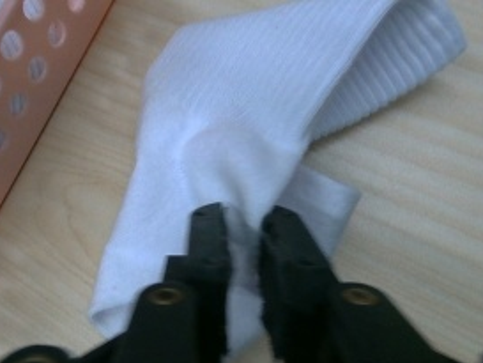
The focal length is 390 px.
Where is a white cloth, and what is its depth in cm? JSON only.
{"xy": [268, 77], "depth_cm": 11.0}
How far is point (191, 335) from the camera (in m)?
0.06
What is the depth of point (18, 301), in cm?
15.2
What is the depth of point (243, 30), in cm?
13.0
